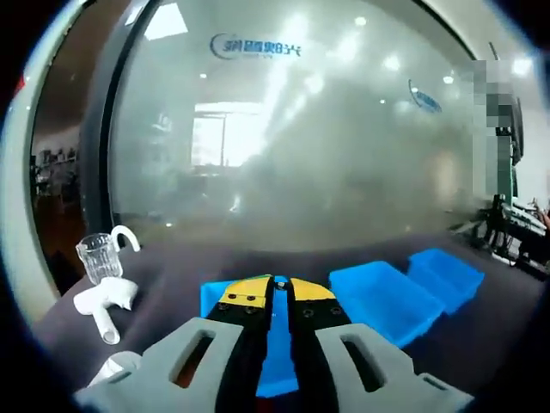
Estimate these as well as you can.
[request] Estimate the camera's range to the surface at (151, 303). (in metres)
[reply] 0.207
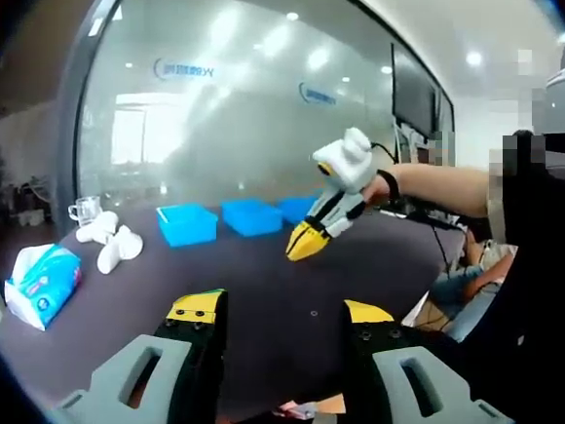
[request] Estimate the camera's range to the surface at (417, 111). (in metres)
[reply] 0.772
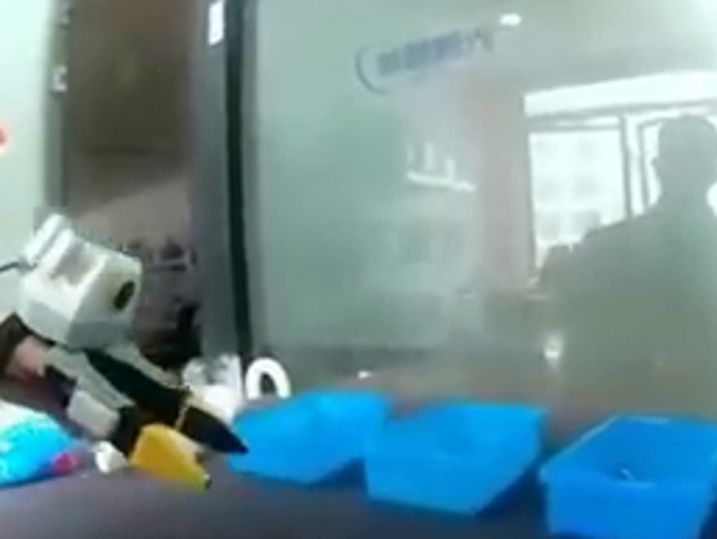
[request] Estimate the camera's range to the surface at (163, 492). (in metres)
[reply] 0.533
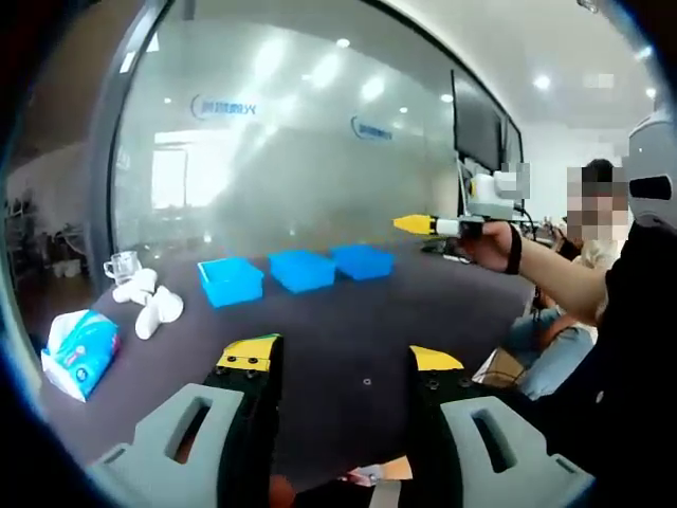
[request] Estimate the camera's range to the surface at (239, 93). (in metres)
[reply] 0.590
